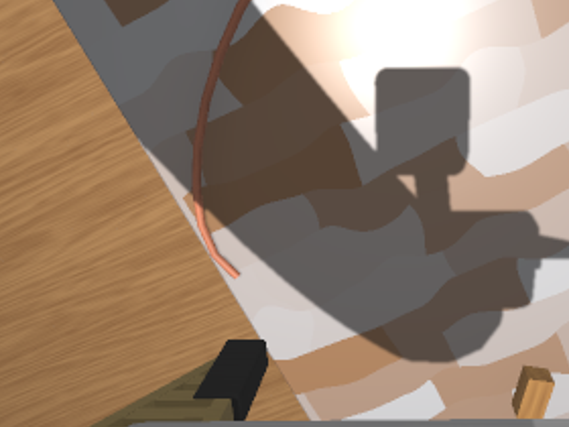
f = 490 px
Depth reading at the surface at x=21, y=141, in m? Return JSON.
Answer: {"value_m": 1.053}
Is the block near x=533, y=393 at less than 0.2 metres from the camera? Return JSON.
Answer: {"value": false}
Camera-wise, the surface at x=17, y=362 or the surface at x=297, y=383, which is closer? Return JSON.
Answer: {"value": "surface at x=297, y=383"}
